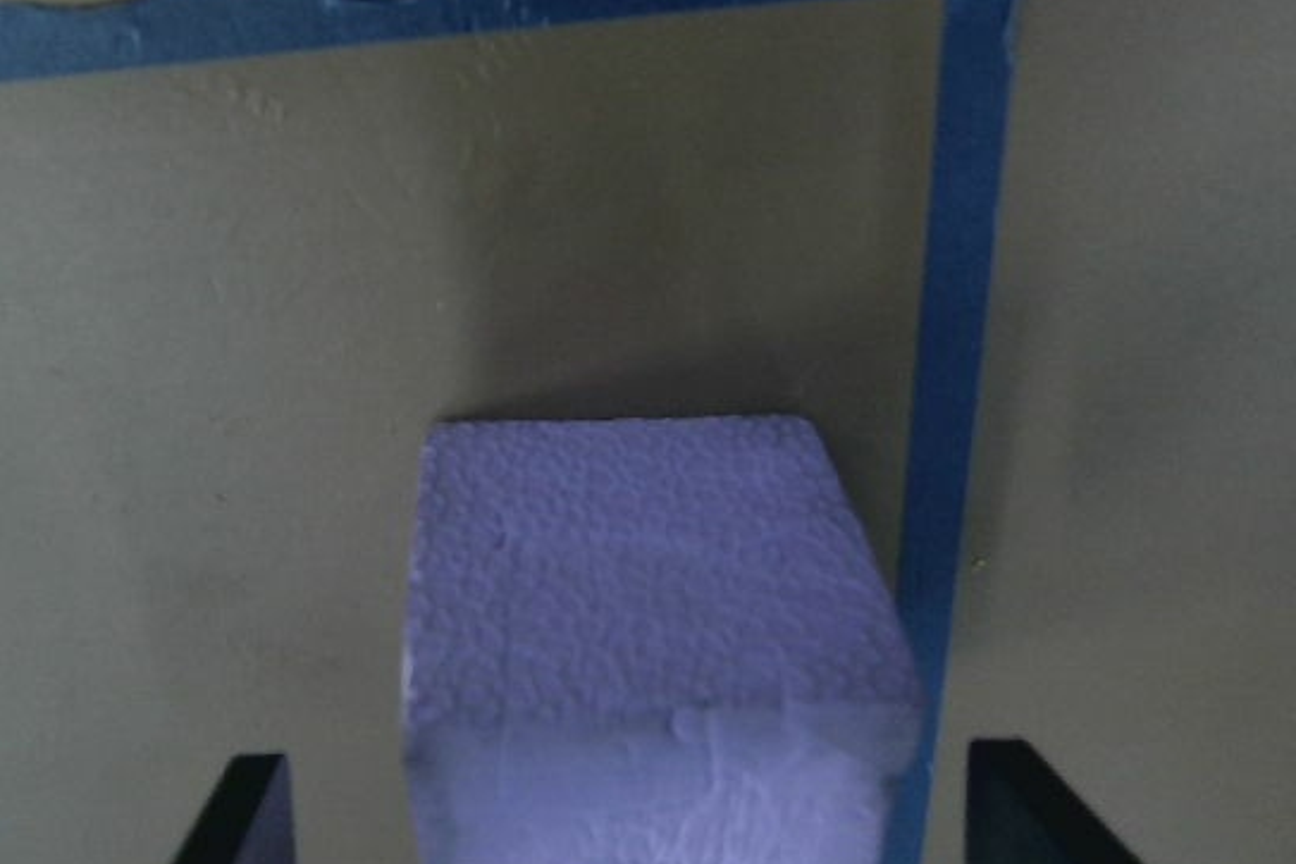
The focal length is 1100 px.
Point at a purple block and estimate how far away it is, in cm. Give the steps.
Location: (662, 693)
Edge pixels: (406, 675), (912, 675)
Size in pixels = 912 − 406 = 506 px
True size ≈ 5.8 cm
Depth = focal length × true size / size in pixels = 1100 × 5.8 / 506 = 12.6 cm
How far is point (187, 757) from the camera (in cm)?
20.5
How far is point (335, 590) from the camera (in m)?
0.19
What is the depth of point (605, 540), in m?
0.15
